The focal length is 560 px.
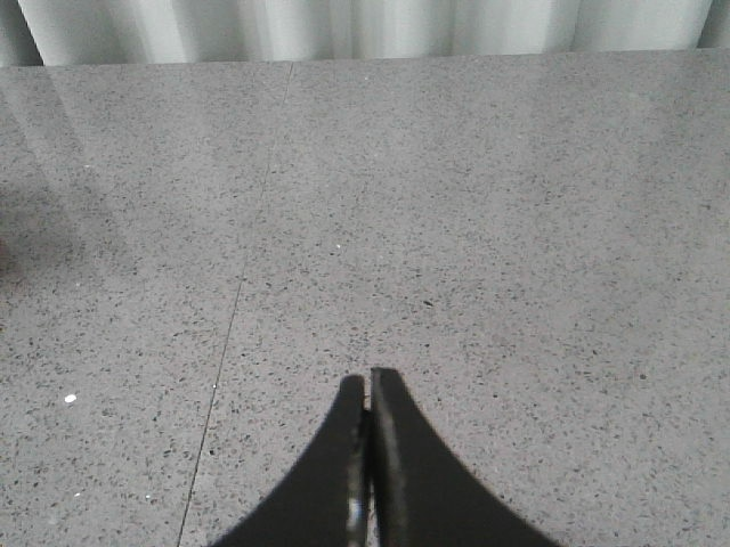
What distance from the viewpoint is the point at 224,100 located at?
1.844 ft

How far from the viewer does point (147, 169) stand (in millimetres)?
477

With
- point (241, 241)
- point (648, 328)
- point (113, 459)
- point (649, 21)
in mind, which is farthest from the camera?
point (649, 21)

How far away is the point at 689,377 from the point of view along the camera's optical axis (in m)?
0.311

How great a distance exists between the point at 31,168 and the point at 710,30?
0.712 m

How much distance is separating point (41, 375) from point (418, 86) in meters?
0.423

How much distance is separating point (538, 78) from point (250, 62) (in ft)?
1.020

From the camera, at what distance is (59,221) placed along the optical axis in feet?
1.407

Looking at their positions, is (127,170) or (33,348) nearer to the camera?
(33,348)

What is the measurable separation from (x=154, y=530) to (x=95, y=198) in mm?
281

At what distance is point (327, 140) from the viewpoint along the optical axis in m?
0.502

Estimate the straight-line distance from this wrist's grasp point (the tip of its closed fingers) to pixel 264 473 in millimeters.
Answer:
184

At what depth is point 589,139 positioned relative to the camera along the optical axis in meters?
0.491

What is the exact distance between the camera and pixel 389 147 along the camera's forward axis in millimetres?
491

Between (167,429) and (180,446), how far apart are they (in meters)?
0.014

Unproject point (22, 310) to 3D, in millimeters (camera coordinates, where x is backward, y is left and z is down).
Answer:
(-362, 217, 32)

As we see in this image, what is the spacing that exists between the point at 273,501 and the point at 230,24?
2.123ft

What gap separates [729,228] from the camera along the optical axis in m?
0.401

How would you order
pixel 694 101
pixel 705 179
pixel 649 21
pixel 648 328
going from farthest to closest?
pixel 649 21 → pixel 694 101 → pixel 705 179 → pixel 648 328

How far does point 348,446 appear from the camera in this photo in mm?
84

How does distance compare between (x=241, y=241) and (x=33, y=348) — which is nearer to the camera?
(x=33, y=348)

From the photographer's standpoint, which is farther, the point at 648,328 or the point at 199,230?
the point at 199,230

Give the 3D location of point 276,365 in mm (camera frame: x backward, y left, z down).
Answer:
(-324, 49, 61)

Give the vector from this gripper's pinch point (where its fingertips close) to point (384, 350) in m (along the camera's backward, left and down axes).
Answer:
(-0.213, -0.011, 0.021)

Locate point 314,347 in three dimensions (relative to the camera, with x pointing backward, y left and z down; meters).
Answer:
(-0.333, 0.028, 0.052)

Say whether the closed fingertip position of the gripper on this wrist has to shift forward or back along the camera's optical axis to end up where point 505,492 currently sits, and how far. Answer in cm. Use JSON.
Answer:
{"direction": "forward", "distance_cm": 15.1}

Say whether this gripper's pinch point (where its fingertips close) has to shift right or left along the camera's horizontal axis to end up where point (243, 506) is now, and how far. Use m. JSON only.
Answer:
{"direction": "left", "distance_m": 0.058}
